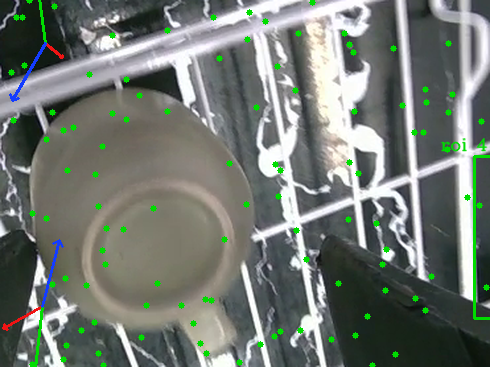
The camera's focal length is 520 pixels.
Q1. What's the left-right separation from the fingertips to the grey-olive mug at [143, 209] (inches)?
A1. 0.3 in left

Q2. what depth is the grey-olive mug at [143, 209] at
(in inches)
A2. 5.0 in

